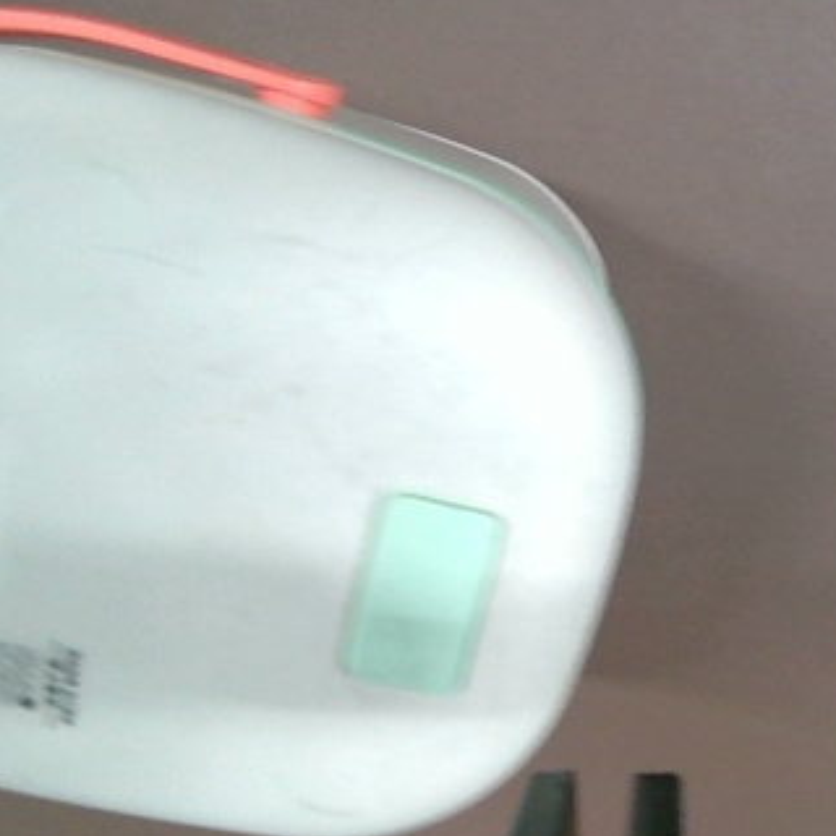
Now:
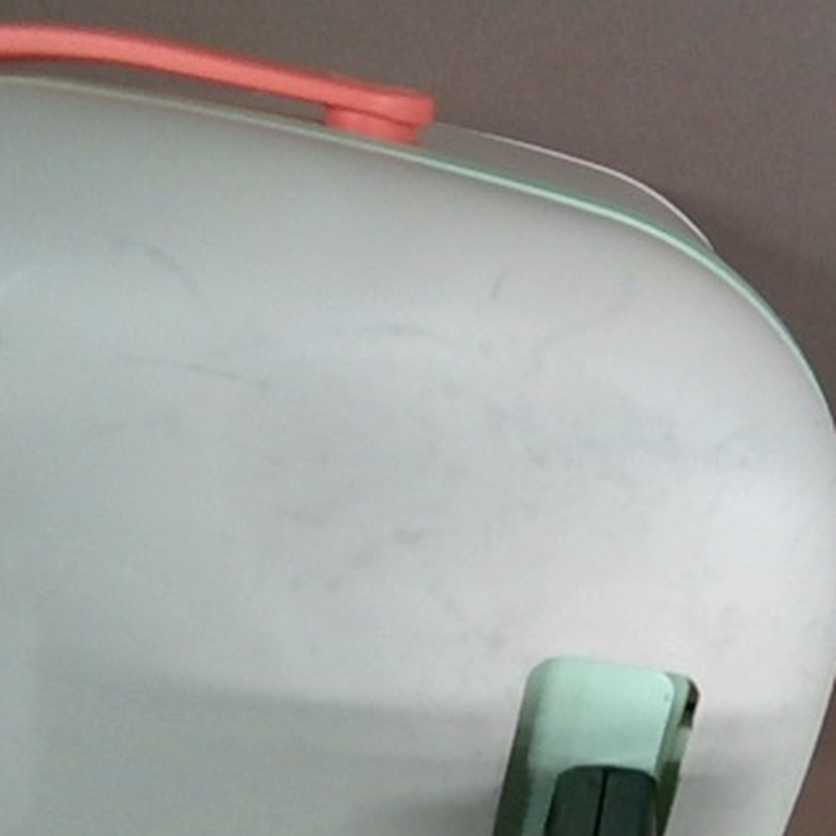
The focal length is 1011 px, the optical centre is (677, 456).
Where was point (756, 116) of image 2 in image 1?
[634, 127]
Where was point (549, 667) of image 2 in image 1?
[393, 495]
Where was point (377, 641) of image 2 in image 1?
[268, 469]
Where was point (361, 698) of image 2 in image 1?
[254, 513]
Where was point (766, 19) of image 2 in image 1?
[645, 48]
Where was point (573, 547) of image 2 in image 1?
[415, 408]
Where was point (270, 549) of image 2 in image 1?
[193, 394]
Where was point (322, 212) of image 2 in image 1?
[246, 154]
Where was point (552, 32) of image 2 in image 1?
[466, 46]
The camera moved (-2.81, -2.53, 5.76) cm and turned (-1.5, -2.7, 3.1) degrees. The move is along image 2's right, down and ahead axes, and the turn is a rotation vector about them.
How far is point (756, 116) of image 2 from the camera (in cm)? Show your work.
In image 1: (634, 127)
Lens distortion: small
Corrected for the turn = (634, 127) rotated by (1.5, 2.7, -3.1) degrees = (663, 99)
Shift in x = 663 - 756 = -93 px
Pixels from centre = 663 - 677 = -14 px
Depth = (focal length * move right - pixels from centre * move ahead) / shift = (1011 * (-2.81) - (-14) * 5.76) / (-93) = (-2840.91 - (-80.64)) / (-93) = -2760.27 / (-93) = 29.7 cm
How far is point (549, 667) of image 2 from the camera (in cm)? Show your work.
In image 1: (393, 495)
Lens distortion: small
Corrected for the turn = (393, 495) rotated by (1.5, 2.7, -3.1) degrees = (446, 482)
Shift in y = 482 - 667 = -185 px
Pixels from centre = 482 - 456 = 26 px
Depth = (focal length * move down - pixels from centre * move ahead) / shift = (1011 * (-2.53) - 26 * 5.76) / (-185) = (-2557.83 - 149.76) / (-185) = -2707.59 / (-185) = 14.6 cm
